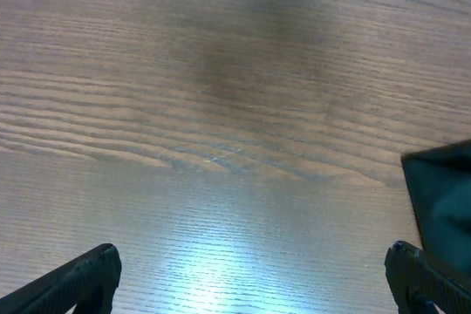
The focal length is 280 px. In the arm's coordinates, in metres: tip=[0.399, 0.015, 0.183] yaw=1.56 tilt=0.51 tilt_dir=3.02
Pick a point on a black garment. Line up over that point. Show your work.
Black garment: pixel (467, 178)
Going straight down, the gripper lands at: (241, 200)
Offset right in the image ≈ 0.239 m
Offset up in the image ≈ 0.025 m
Image right, in the arm's axes = (cos(yaw), sin(yaw)) = (cos(1.56), sin(1.56)) = (0.011, 1.000)
Image up, in the arm's axes = (-sin(yaw), cos(yaw)) = (-1.000, 0.011)
Move = offset right * image right + offset up * image up = 0.239 * (0.011, 1.000) + 0.025 * (-1.000, 0.011) = (-0.022, 0.239) m
Target = tip + move = (0.399, 0.015) + (-0.022, 0.239) = (0.377, 0.254) m
Length of the move = sqrt((-0.022)^2 + 0.239^2) = 0.240 m
Lined up to begin with (within 0.02 m)? 0.240 >= 0.02, so no
